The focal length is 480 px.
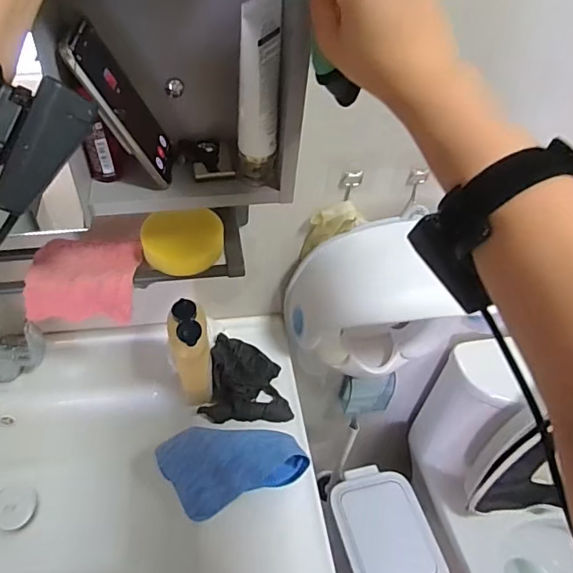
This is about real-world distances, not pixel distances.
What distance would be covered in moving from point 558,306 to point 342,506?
1038 mm

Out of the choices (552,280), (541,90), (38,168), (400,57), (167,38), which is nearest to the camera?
(38,168)

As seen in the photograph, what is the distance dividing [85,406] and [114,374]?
0.073 meters

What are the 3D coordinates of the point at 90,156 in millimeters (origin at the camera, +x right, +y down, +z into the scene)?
(-199, -132, 465)

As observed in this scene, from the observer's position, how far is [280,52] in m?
0.425

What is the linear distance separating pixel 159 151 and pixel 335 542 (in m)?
0.973

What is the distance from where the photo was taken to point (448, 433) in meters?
1.159

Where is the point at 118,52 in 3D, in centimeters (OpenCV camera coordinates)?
(-16.5, -22.9, 44.8)

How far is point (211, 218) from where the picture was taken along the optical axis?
1.888 feet

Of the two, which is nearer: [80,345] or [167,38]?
[167,38]

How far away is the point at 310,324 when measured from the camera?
79.3 centimetres

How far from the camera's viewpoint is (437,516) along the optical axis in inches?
47.26

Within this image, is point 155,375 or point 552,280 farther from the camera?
point 155,375

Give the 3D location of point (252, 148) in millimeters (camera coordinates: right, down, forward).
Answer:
(-36, -138, 478)

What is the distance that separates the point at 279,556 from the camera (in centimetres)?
64.2

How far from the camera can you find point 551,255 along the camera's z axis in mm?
253

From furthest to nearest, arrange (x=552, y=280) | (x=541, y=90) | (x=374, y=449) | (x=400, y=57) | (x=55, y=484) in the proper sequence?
(x=374, y=449), (x=55, y=484), (x=541, y=90), (x=400, y=57), (x=552, y=280)

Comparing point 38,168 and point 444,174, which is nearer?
point 38,168

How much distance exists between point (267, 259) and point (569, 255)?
0.755m

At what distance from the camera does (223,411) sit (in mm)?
733

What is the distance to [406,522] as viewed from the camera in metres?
1.156

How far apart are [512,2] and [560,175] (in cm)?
35.2

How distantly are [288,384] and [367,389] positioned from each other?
47.7 cm
